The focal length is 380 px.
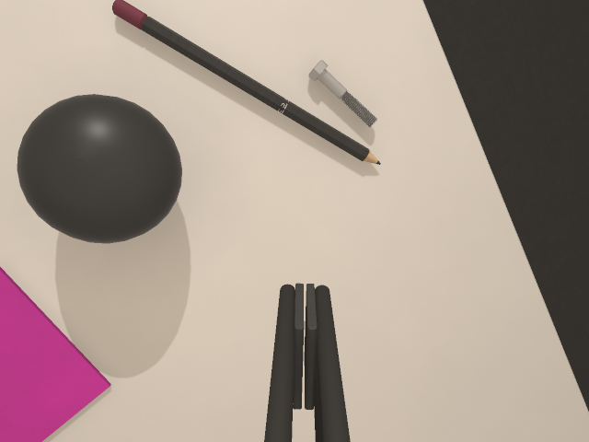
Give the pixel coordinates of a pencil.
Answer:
(240,80)

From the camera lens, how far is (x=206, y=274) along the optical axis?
0.610 feet

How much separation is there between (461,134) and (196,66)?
0.14 meters

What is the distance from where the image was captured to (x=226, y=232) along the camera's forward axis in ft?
0.61

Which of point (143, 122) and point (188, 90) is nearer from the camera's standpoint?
point (143, 122)

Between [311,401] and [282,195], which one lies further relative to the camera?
[282,195]

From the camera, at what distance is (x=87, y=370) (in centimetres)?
17.6

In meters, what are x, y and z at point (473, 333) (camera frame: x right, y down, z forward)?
(0.100, 0.063, 0.213)

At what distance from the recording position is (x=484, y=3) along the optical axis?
1.16 meters

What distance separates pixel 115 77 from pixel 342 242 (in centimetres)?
13.3

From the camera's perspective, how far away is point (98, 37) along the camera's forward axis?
0.17 metres

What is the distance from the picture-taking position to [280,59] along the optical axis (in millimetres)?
188

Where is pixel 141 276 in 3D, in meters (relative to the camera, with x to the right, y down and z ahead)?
(-0.072, 0.026, 0.181)

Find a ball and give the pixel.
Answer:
(99, 168)

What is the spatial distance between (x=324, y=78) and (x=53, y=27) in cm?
12.3

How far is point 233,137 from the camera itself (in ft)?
0.61

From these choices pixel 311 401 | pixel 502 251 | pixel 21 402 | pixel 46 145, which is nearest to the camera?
pixel 311 401

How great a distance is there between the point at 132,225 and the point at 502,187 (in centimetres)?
127.7

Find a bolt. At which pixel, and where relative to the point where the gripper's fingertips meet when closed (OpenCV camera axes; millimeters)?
[340, 92], offset (20, -90, 79)

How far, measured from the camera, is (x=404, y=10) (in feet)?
0.65
